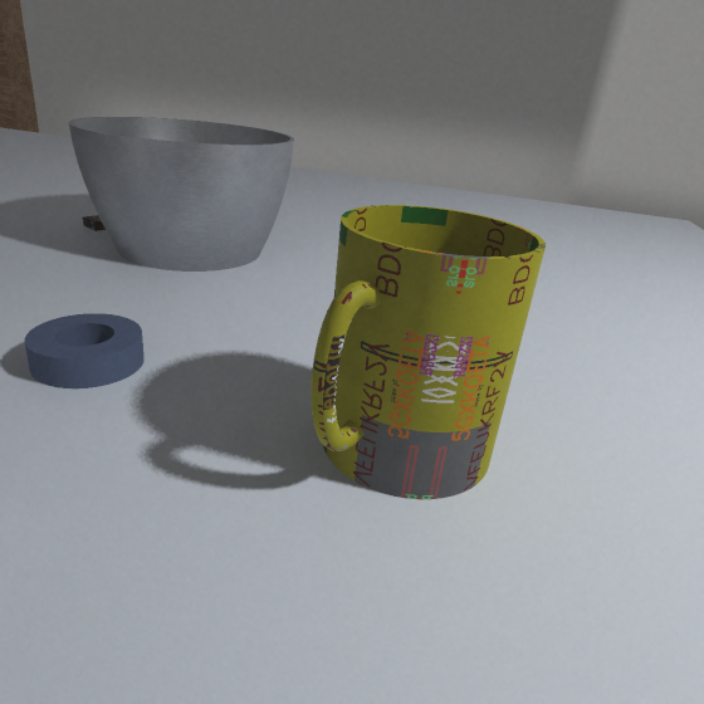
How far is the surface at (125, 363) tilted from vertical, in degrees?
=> 0
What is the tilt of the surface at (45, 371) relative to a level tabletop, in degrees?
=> 90
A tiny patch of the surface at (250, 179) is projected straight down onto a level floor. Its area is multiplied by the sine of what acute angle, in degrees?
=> 8
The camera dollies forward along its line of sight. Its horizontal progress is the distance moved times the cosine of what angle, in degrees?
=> 26
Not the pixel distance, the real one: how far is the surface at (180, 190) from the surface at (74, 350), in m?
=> 0.19
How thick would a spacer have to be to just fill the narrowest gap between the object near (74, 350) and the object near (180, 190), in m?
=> 0.13
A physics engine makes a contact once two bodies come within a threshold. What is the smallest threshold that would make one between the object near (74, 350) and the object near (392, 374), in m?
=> 0.12
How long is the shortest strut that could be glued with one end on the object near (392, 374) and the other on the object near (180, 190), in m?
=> 0.22
